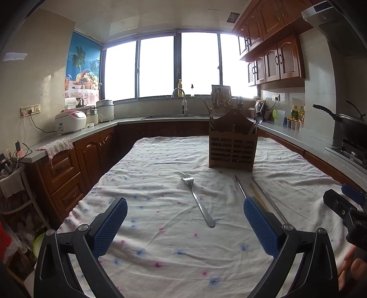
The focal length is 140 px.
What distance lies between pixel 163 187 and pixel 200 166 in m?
0.168

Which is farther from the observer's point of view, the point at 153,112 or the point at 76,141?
the point at 153,112

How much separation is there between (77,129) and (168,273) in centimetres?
148.5

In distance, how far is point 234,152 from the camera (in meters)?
0.424

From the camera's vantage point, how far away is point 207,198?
31.6cm

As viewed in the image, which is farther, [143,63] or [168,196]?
[143,63]

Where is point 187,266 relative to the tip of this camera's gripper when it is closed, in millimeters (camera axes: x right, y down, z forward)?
(2, 123, 31)

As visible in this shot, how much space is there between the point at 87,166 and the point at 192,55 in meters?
2.109

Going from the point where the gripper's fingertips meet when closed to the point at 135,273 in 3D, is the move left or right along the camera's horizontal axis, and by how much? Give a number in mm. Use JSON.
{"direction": "left", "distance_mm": 71}

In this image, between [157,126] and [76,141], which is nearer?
[76,141]

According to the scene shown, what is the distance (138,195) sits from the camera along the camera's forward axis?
0.323 meters

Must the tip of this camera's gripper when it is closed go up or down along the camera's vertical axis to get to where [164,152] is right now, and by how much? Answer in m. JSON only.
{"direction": "up", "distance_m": 0.054}

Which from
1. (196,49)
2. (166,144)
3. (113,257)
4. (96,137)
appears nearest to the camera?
(113,257)

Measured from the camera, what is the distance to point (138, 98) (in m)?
2.022

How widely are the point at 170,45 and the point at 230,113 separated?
7.257ft

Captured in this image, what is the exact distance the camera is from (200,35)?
5.486 ft

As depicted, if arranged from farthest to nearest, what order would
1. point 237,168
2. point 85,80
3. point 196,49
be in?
point 196,49, point 85,80, point 237,168

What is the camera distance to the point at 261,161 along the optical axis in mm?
507

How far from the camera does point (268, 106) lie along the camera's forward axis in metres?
1.730

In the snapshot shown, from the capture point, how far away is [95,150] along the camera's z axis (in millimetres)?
1159

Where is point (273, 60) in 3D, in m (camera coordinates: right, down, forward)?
(0.953, -1.045, 1.035)

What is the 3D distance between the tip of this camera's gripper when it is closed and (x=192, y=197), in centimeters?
20.2

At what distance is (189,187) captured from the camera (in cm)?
36.0

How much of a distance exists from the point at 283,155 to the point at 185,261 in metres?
0.638

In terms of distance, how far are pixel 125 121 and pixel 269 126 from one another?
152.9 centimetres

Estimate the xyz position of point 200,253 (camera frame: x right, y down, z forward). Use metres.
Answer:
(0.023, 0.149, 0.182)

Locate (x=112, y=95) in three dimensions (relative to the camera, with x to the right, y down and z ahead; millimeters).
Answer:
(-1245, -1067, 2026)
